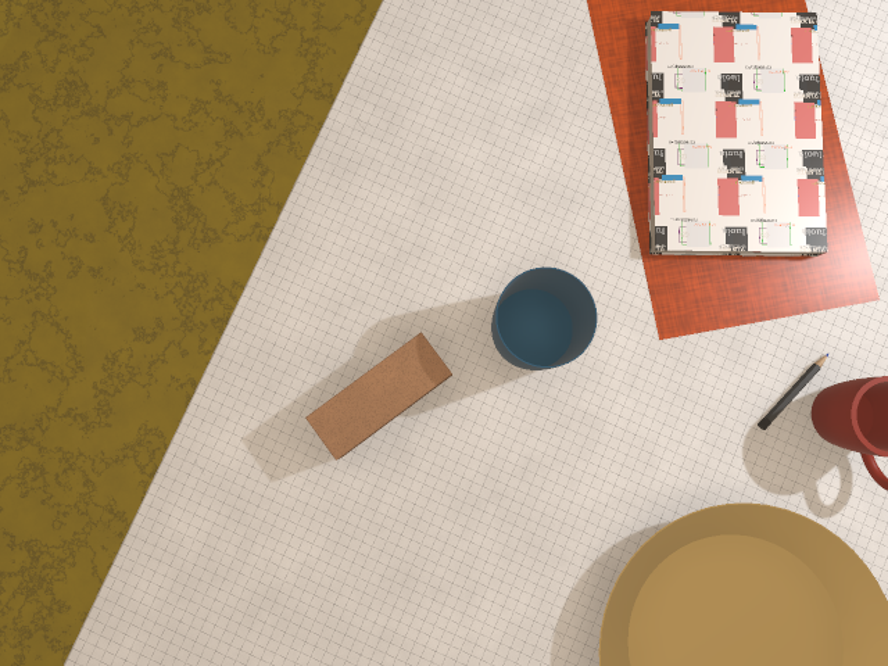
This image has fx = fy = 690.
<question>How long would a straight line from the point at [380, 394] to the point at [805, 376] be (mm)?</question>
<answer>409 mm</answer>
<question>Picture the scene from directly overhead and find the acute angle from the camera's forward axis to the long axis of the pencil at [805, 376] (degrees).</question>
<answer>45°</answer>
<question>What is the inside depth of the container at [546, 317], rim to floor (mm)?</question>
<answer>93 mm</answer>
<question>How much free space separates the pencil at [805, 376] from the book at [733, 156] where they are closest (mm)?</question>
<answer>97 mm</answer>
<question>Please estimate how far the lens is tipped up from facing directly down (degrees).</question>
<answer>6°</answer>
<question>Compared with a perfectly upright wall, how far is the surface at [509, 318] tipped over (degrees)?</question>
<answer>90°</answer>
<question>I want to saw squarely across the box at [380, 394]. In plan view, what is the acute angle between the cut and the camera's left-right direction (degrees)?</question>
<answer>54°</answer>
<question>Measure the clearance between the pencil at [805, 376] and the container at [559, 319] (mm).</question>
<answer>195 mm</answer>
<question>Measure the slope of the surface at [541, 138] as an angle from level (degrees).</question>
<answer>0°</answer>
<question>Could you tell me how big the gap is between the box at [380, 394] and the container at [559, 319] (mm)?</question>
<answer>49 mm</answer>
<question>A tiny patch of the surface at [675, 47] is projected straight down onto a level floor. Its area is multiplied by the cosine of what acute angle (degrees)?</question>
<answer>0°</answer>
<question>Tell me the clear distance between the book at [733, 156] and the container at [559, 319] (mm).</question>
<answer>98 mm</answer>
